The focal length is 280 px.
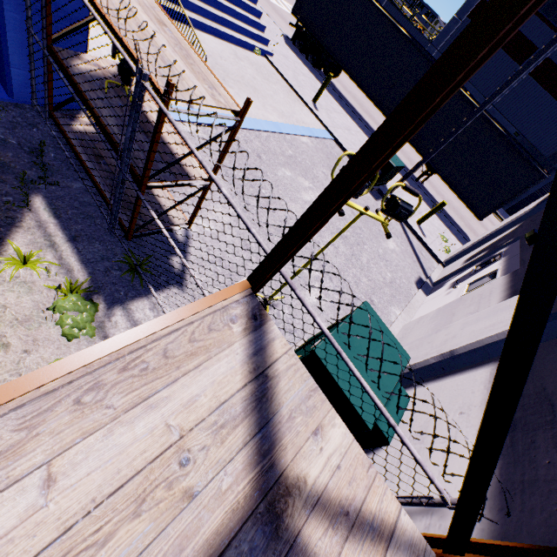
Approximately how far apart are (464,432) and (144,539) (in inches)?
96.8

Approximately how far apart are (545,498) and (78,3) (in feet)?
22.1

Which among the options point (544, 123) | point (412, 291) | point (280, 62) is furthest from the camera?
point (544, 123)

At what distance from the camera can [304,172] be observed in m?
8.27

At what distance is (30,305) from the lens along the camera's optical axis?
2.97 meters

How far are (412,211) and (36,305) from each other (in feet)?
13.9

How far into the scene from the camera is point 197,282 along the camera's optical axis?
2893mm

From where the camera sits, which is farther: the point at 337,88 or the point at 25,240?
the point at 337,88

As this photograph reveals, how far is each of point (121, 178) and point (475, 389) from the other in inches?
174

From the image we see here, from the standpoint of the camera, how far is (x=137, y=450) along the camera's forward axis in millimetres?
1029

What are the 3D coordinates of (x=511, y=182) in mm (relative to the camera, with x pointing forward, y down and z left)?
(12117, -4184, -10129)

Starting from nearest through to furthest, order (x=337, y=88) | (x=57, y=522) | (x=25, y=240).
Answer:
(x=57, y=522), (x=25, y=240), (x=337, y=88)

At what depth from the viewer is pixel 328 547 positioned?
1.20 m

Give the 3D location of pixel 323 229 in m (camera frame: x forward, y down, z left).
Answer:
(7.12, -1.26, -1.15)

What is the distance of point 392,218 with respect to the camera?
318 cm

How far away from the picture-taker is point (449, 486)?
1.95 m

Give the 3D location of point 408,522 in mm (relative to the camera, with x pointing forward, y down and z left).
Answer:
(1476, 1293, -689)

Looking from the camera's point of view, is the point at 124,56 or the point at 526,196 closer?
the point at 124,56

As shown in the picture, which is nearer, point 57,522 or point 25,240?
point 57,522

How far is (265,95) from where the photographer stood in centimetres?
975

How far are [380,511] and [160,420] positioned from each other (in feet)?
3.98

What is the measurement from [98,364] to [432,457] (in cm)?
257

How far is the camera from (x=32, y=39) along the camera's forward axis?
12.1 ft
